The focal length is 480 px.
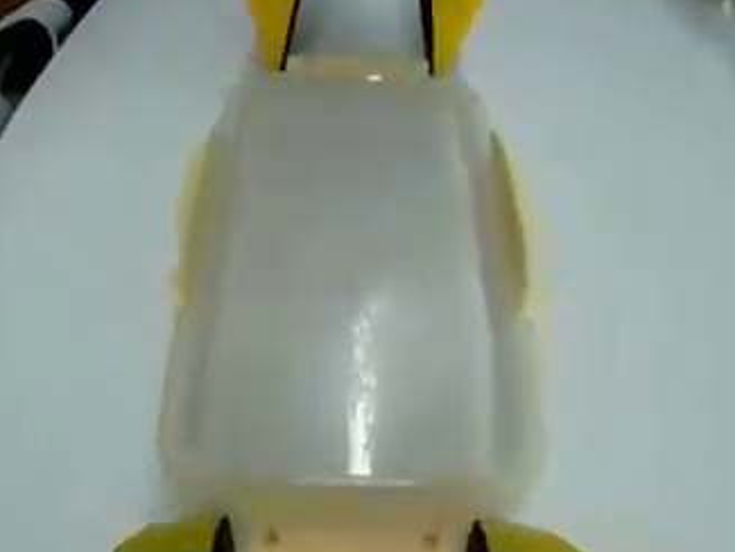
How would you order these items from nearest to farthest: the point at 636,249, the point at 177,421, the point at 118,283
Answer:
the point at 177,421, the point at 118,283, the point at 636,249

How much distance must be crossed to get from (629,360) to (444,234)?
0.260ft

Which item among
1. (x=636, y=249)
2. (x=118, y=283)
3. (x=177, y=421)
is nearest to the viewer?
(x=177, y=421)

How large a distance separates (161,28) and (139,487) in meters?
0.239

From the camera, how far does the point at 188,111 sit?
7.55 inches

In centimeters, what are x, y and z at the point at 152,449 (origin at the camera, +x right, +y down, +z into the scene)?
(-6.3, 5.0, 12.3)

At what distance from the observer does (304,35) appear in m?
0.224

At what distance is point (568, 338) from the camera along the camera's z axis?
5.86 inches

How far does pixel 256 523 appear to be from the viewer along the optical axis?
0.107m

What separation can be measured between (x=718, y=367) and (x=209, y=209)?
0.662ft

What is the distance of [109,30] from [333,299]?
0.230m

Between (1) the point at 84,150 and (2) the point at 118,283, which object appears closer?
(2) the point at 118,283

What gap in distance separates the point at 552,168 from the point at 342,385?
0.410ft

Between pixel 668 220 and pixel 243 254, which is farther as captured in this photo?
pixel 668 220

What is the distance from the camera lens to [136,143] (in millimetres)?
182

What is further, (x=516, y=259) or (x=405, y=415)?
(x=516, y=259)

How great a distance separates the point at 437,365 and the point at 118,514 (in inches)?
4.17

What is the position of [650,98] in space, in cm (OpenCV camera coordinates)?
(16.1, -10.4, 22.5)

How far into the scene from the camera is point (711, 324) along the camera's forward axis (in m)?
0.156

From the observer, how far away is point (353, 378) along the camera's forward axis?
0.454 ft

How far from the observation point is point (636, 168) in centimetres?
19.4

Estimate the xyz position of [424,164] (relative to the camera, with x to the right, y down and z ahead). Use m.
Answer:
(0.022, -0.044, 0.181)

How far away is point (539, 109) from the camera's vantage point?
205 millimetres
